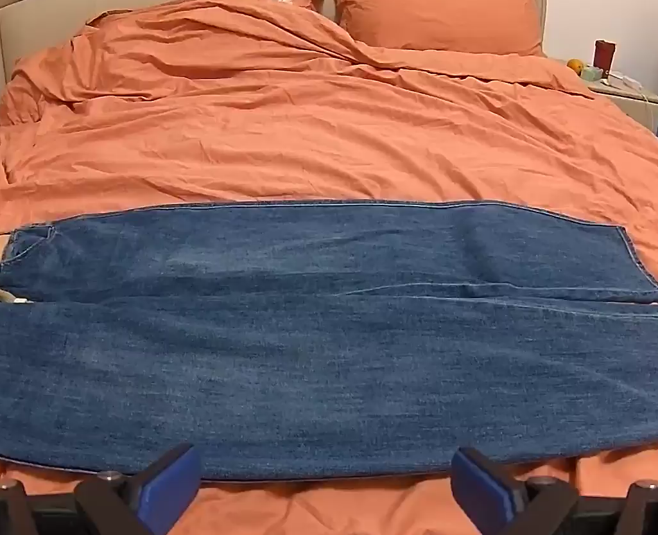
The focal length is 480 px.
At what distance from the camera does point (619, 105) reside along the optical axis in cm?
145.4

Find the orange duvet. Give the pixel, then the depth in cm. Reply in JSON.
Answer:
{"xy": [334, 117], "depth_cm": 86.5}

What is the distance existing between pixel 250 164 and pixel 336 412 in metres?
0.47

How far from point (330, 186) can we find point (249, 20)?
2.375 feet

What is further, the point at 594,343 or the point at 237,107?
the point at 237,107

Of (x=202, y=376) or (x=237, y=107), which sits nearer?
(x=202, y=376)

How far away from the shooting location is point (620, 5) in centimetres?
153.8

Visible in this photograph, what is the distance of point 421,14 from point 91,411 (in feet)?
4.26

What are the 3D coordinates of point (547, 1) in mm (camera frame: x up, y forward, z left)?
(1040, 1496, -811)

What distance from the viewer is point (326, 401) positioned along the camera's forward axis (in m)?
0.39

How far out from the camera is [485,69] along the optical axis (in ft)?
3.79

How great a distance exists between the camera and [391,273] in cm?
51.6

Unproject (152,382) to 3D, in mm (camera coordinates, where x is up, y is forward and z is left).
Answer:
(-97, 394, 155)

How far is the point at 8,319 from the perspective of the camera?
1.366 ft

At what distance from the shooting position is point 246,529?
0.30m

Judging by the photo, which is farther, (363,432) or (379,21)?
(379,21)

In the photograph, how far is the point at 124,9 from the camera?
124.4 centimetres

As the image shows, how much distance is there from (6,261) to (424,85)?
893 mm
